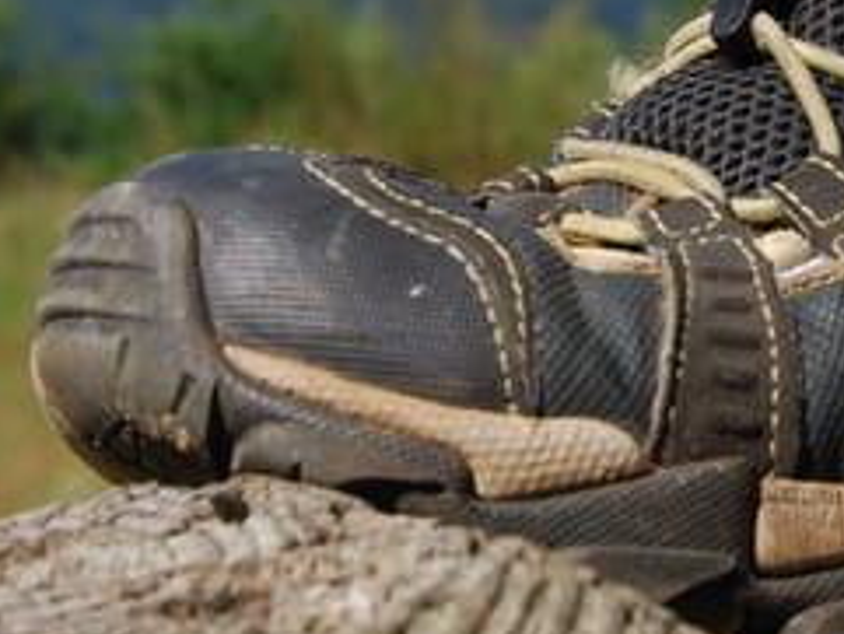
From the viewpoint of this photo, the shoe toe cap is 0.467 m away.
